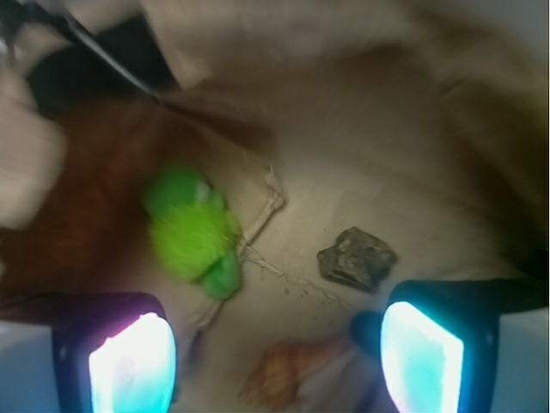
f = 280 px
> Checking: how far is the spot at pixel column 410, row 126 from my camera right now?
It's roughly 0.135 m from the lens.
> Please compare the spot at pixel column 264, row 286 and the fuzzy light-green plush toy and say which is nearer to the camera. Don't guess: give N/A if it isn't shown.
That's the fuzzy light-green plush toy.
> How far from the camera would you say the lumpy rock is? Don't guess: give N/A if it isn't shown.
Roughly 0.135 m from the viewpoint.
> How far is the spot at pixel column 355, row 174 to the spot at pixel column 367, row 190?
The distance is about 0.012 m.
